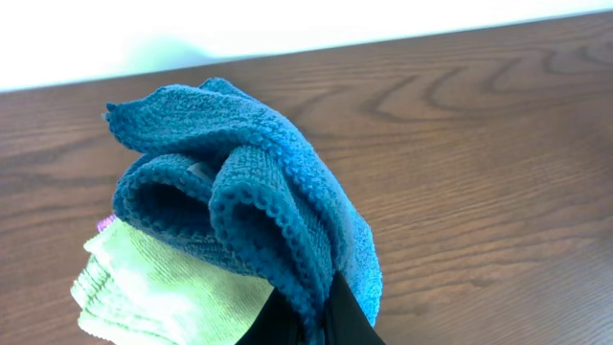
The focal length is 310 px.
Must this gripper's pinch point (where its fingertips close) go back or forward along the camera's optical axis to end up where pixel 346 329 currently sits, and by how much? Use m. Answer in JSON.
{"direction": "back", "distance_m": 0.036}

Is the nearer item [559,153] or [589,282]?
[589,282]

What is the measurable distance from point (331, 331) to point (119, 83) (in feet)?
1.318

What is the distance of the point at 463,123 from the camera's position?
432 mm

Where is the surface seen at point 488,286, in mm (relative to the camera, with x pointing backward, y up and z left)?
(-358, -131, -209)

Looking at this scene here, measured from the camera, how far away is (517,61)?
493 mm

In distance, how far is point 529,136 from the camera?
0.445m

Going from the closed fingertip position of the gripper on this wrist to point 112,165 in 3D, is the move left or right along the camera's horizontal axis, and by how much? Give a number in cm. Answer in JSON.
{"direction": "left", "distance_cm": 20.9}

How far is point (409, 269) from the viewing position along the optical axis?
34.8cm

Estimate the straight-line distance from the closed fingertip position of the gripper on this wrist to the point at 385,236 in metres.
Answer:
0.279

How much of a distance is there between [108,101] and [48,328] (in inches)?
9.20

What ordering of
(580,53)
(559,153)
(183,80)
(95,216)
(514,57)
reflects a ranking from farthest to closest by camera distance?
(580,53), (514,57), (559,153), (183,80), (95,216)

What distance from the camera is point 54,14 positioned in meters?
0.308

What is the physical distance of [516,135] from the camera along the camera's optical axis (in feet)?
1.447

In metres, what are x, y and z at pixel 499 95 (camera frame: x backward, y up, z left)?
(-0.461, 0.116, -0.285)

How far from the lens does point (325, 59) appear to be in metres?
0.427

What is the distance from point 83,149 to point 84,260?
0.117m

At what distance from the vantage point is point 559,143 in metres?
0.451

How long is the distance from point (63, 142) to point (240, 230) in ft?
1.191

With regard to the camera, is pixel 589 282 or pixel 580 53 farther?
pixel 580 53

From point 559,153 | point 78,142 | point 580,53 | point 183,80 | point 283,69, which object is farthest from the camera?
point 580,53

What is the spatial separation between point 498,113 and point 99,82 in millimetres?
528

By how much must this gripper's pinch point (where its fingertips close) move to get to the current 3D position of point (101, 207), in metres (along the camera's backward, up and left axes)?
(-0.218, -0.001, 0.210)

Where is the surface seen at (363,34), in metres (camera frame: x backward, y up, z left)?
(-0.463, 0.206, -0.082)

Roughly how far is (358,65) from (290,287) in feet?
1.347

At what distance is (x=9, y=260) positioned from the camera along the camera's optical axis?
0.285 metres

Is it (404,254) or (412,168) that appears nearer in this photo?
(404,254)
